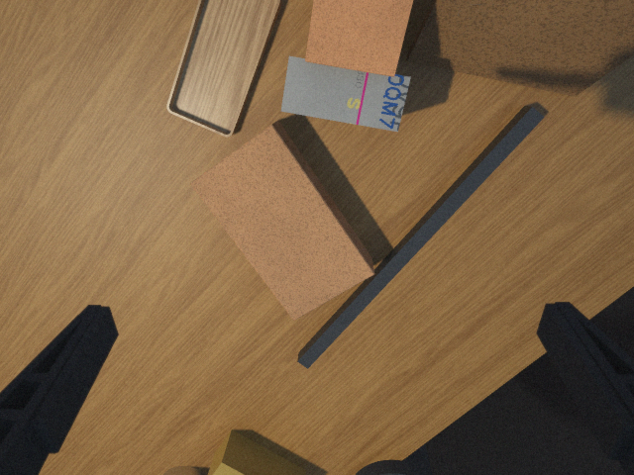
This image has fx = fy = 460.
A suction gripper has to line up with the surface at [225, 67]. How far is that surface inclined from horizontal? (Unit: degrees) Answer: ~0°
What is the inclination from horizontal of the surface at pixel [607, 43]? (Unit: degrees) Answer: ~63°
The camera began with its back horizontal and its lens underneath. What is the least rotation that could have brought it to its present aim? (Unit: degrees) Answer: ~19°
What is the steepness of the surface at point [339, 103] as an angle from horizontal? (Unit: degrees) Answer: ~0°
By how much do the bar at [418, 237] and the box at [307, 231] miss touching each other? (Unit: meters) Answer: ~0.010 metres
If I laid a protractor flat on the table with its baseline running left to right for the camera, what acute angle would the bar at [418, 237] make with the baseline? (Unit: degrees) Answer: ~52°
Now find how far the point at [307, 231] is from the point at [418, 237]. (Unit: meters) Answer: ~0.092 metres
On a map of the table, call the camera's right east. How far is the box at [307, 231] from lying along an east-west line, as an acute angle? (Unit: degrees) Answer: ~56°
